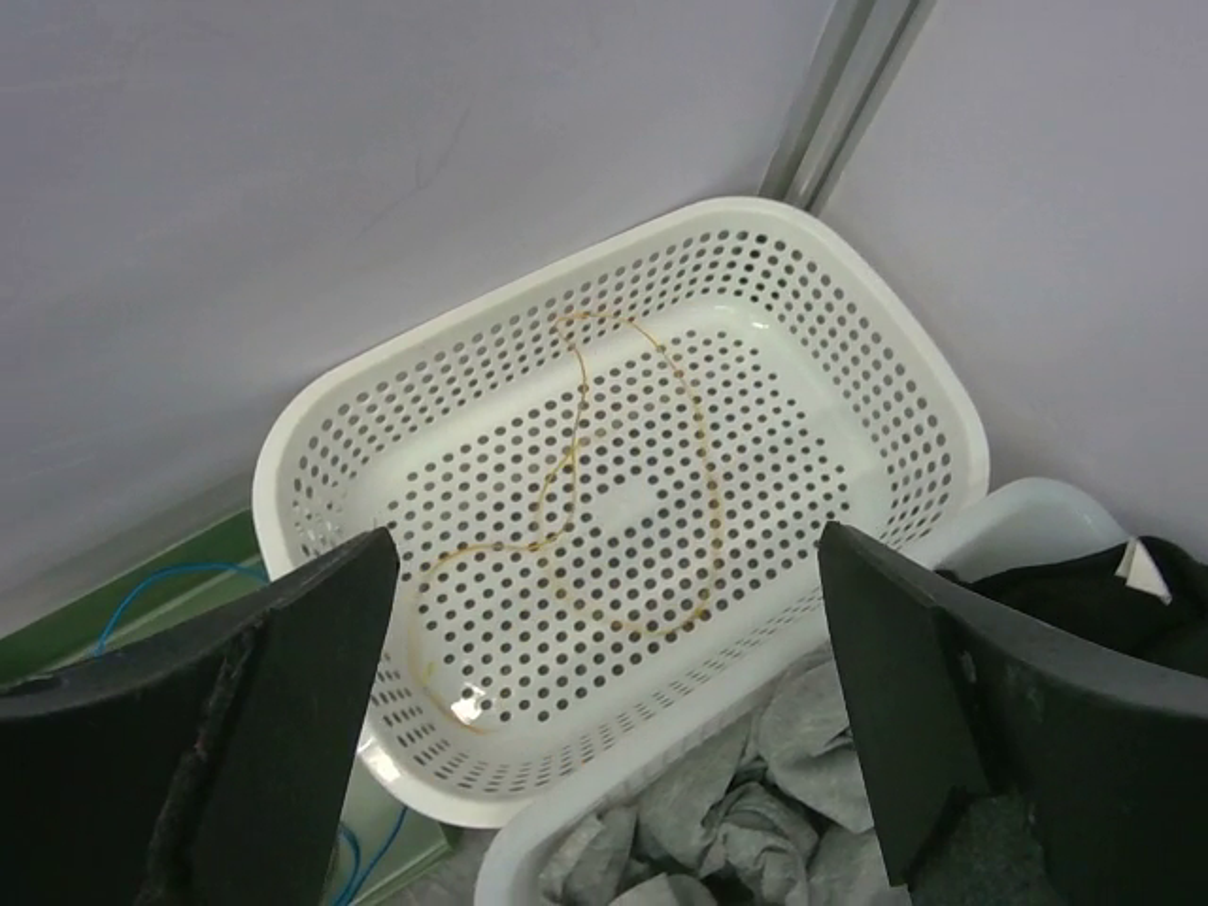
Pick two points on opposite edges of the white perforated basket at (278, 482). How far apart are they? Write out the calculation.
Real span ≈ 24.3 cm
Edge pixels: (517, 280), (752, 696)
Span in the image = sqrt((752 - 517)^2 + (696 - 280)^2) = 478 px
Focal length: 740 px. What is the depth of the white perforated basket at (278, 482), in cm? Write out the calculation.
Distance = focal length * real span / span in the image = 740 * 24.3 / 478 = 37.6 cm
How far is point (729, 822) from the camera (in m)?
0.330
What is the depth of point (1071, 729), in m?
0.068
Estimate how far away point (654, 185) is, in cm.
39.8
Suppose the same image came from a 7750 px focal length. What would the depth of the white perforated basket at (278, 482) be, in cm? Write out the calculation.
Distance = focal length * real span / span in the image = 7750 * 24.3 / 478 = 394.0 cm
